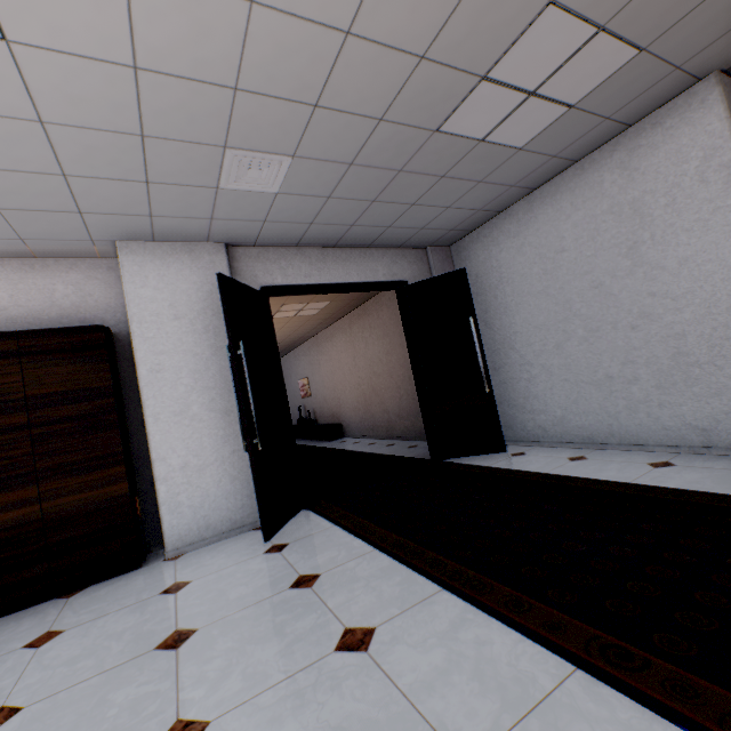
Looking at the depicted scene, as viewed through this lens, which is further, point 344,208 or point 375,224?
point 375,224

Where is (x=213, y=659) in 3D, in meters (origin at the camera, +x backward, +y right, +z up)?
(-1.78, -0.74, -1.43)

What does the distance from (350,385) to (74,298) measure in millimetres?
6223

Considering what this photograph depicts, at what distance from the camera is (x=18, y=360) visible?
119 inches

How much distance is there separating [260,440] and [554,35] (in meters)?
3.56

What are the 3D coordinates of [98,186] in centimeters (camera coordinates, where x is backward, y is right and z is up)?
(-271, -198, 133)

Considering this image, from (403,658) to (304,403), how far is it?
36.7 ft

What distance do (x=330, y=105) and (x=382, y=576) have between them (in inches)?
119

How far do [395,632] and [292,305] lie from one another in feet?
19.8

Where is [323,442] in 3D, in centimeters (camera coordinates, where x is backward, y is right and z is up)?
(-969, -110, -204)

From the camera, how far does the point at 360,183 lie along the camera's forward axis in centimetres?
336

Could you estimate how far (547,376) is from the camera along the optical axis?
14.5 ft

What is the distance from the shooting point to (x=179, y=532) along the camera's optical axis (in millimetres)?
3373

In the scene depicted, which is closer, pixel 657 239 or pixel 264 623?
pixel 264 623

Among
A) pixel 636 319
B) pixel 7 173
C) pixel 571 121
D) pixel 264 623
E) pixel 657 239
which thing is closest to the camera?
pixel 264 623

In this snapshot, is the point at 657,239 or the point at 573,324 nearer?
the point at 657,239

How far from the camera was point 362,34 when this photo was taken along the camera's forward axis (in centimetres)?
196

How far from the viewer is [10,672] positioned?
2.02m

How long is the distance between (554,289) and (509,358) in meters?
1.05

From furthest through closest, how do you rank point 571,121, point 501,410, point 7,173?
point 501,410
point 571,121
point 7,173

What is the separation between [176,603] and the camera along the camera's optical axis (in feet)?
7.95

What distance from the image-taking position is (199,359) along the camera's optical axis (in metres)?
3.67

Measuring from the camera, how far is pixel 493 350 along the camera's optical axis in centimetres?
507
